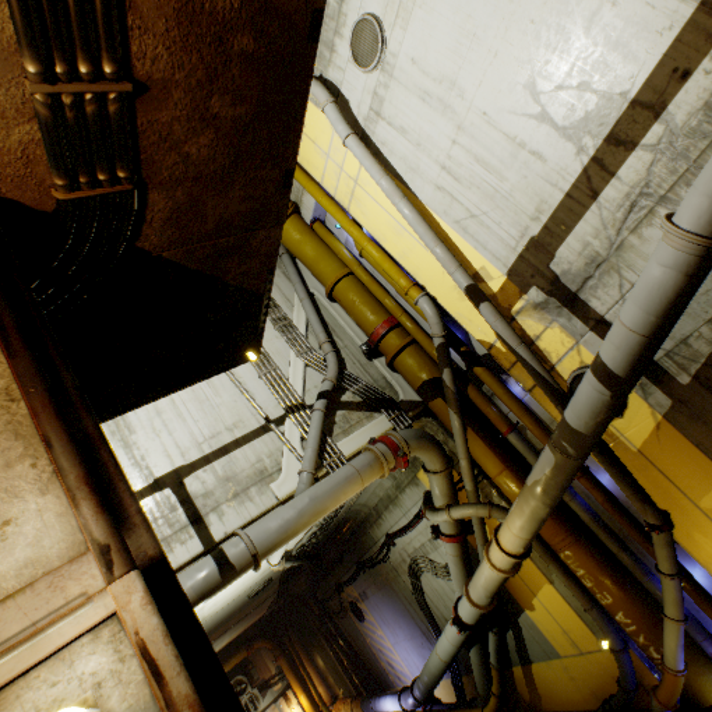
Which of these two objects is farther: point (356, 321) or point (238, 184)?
point (356, 321)

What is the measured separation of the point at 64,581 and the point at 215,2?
8.94 feet

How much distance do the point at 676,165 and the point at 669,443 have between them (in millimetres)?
3503

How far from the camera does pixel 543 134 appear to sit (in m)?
5.57

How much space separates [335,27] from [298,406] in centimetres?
677

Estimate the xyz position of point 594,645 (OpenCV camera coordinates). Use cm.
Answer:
(438, 530, 835)

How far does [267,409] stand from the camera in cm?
848

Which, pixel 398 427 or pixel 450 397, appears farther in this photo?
pixel 398 427

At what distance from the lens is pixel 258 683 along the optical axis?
20.8 meters

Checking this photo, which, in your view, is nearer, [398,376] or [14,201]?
[14,201]

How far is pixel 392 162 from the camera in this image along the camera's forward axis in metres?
7.65

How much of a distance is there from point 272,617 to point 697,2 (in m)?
25.4

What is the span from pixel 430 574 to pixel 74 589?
1201cm

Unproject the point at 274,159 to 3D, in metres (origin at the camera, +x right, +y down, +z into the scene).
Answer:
(-0.62, -1.50, 3.35)

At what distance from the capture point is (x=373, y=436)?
8.62m

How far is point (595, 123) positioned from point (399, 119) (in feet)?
10.5

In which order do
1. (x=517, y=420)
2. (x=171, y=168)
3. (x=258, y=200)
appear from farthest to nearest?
(x=517, y=420)
(x=258, y=200)
(x=171, y=168)

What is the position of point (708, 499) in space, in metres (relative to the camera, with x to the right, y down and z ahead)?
(4.57, 1.84, 5.76)

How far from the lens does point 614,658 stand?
7714mm

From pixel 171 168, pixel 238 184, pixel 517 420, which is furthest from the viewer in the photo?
pixel 517 420

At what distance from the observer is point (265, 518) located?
22.5 ft

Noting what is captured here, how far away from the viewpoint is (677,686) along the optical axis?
256 inches

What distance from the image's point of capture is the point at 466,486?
880 centimetres
